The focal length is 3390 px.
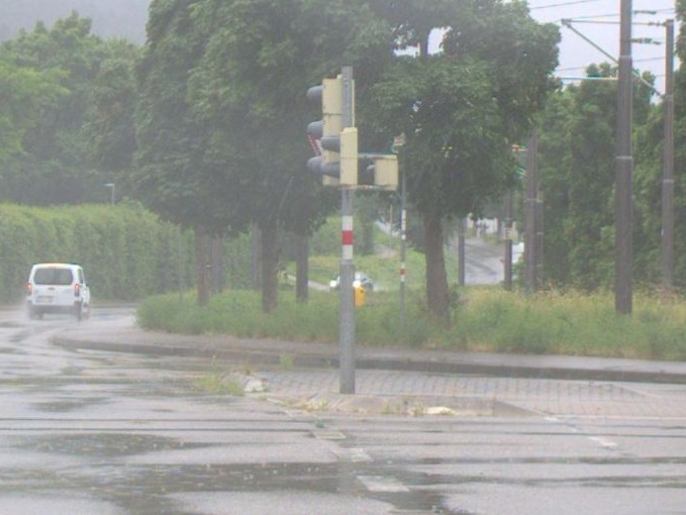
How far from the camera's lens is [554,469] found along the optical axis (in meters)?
22.9

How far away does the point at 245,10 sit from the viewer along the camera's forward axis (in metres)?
53.4

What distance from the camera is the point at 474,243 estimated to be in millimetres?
55397

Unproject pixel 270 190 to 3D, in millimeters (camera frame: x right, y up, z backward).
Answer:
(-1364, 1250, -63931)

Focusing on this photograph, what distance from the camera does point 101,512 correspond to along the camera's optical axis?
19234 millimetres

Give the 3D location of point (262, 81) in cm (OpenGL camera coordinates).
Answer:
(-126, 275, -5354)

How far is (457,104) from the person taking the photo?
5537 cm

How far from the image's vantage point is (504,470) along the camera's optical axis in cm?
2302

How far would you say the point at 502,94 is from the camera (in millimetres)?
52138

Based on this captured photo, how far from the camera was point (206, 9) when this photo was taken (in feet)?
211

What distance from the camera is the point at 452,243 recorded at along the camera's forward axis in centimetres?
5536

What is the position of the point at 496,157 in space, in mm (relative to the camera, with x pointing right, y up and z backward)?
(2433, 1566, -54315)
